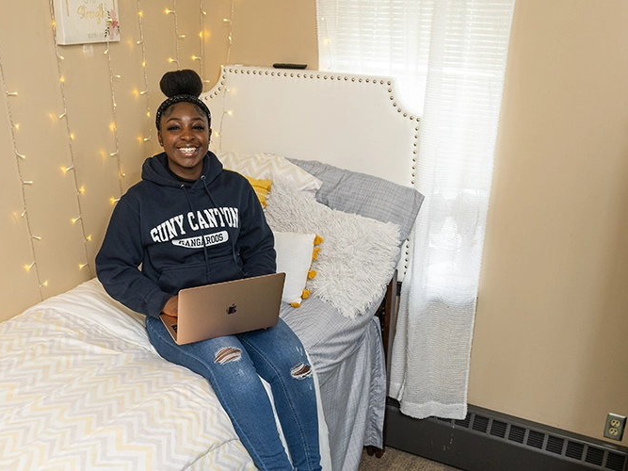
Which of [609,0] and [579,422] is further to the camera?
[579,422]

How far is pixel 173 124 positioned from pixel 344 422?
105cm

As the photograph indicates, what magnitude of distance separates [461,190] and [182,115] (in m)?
0.94

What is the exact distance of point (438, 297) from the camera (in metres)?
2.26

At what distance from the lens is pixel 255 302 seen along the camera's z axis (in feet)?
5.32

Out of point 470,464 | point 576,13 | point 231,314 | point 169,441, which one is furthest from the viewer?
point 470,464

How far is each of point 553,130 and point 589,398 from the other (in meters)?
0.91

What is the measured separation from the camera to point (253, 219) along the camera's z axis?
1899 mm

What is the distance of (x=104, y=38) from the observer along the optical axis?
2064 millimetres

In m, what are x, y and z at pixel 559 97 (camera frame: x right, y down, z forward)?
(0.75, -0.42, 2.00)

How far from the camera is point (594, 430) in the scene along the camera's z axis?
2.23m

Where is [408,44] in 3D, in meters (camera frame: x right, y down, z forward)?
(0.31, -0.63, 2.14)

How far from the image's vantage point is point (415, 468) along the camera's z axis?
2.34 m

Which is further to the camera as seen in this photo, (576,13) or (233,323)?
(576,13)

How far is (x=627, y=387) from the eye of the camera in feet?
6.99

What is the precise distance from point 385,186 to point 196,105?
0.72 metres

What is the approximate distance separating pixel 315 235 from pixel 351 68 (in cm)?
63

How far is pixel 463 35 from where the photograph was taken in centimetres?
200

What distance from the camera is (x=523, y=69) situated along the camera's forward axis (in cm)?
202

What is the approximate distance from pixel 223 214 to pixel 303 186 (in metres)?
0.44

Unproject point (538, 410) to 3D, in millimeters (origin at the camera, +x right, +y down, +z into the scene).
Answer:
(788, 615, 2305)

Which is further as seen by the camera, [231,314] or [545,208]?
[545,208]

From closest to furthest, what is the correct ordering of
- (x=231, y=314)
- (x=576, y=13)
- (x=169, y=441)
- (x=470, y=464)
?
(x=169, y=441) → (x=231, y=314) → (x=576, y=13) → (x=470, y=464)
